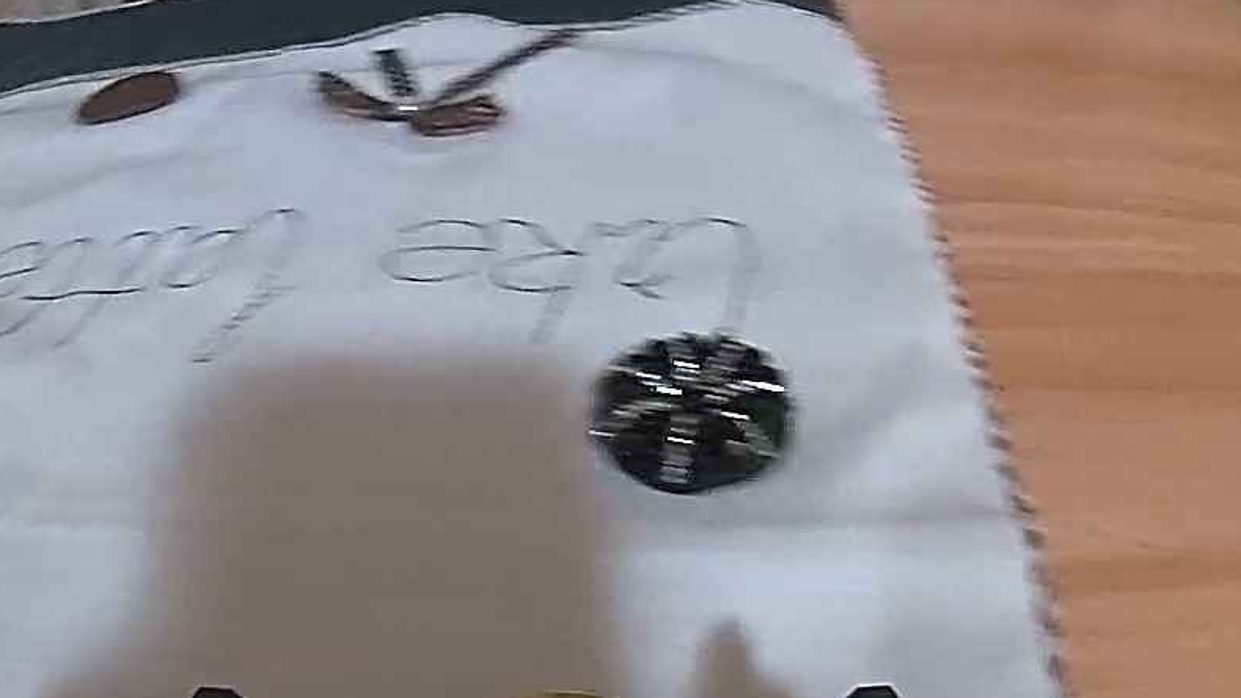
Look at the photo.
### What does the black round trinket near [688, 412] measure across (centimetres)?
4.1 cm

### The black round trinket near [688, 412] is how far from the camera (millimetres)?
198 mm

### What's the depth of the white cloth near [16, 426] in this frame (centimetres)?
23.0 cm

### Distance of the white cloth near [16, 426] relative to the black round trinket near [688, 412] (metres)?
0.173 m

